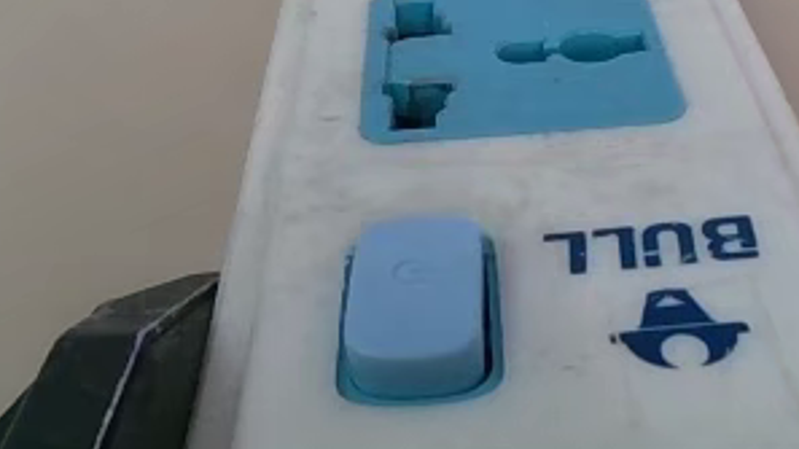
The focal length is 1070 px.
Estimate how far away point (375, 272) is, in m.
0.083
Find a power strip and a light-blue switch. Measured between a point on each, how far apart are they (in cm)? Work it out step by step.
Power strip: pixel (566, 401), depth ≈ 7.6 cm
Light-blue switch: pixel (418, 267), depth ≈ 8.4 cm
Gap in the image plane ≈ 1.4 cm
Depth gap = 8.4 − 7.6 = 0.8 cm
Distance = √(gap in the image plane² + depth gap²) = √(1.4² + 0.8²) = 1.6 cm
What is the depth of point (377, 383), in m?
0.077
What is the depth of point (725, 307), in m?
0.083
